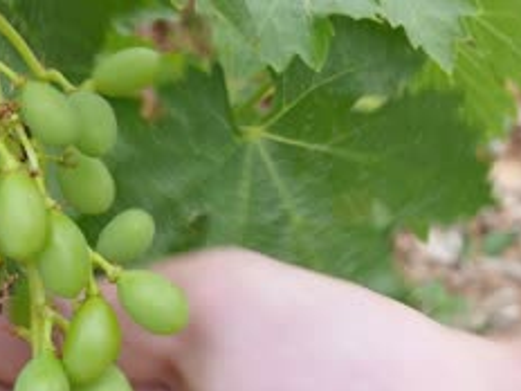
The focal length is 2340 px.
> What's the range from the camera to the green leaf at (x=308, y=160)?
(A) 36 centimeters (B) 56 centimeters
B
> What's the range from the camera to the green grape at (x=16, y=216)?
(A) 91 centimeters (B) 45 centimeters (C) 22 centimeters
B
